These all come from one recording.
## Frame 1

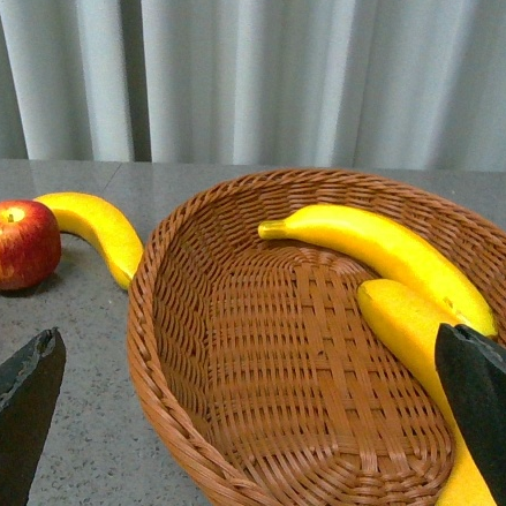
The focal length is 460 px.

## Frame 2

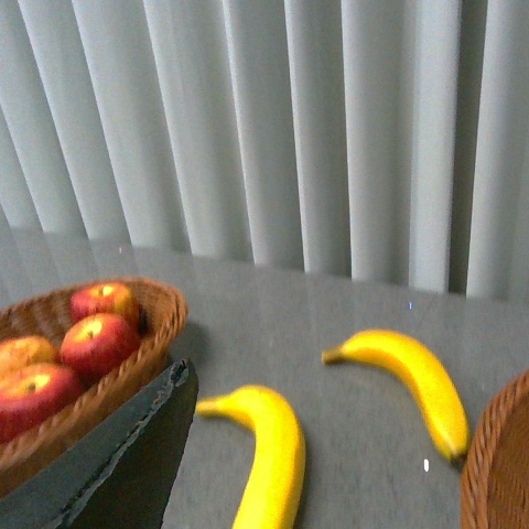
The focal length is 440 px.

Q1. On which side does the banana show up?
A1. Right.

